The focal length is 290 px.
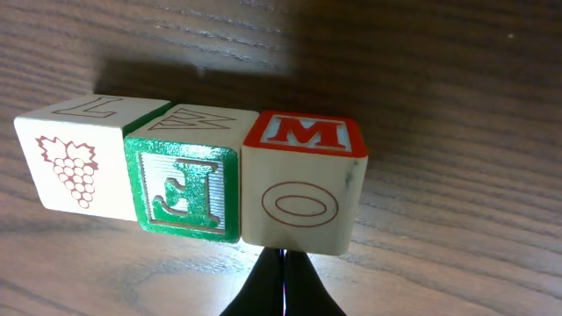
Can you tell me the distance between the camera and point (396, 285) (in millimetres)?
117

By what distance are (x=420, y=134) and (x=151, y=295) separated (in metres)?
0.143

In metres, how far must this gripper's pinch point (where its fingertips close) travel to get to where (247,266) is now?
0.035

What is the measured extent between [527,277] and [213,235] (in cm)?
11.9

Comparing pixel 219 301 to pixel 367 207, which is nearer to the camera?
pixel 367 207

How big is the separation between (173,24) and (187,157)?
4.6cm

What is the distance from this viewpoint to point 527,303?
11.2 centimetres

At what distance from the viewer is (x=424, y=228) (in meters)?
0.104

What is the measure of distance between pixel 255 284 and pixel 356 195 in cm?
3.1

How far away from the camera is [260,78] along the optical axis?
0.293ft

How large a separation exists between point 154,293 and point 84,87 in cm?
10.2

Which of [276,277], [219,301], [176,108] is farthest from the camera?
[219,301]

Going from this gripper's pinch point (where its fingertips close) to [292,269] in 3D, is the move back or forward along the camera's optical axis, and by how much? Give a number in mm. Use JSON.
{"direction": "back", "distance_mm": 24}

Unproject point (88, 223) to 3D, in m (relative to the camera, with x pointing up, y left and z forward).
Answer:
(-0.030, 0.085, 0.127)

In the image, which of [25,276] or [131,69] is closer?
[131,69]

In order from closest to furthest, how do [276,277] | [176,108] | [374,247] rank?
[276,277] → [176,108] → [374,247]

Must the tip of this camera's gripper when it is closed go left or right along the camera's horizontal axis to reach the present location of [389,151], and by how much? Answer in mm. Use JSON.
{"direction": "right", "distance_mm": 37}

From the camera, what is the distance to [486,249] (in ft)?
0.343

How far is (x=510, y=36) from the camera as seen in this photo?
0.076 metres

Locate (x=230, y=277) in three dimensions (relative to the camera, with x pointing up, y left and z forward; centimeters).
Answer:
(-5.5, 2.2, 12.9)

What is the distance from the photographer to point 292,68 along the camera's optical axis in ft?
0.284

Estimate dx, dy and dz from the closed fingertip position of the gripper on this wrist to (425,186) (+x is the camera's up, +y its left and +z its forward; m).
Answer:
(0.025, -0.051, 0.003)

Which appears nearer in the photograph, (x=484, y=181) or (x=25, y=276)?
(x=484, y=181)

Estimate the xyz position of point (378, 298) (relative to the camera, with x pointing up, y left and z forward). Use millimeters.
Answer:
(-61, -43, 122)

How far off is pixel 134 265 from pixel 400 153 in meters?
0.128

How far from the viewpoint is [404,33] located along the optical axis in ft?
0.259

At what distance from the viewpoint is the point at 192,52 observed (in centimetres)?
8.8
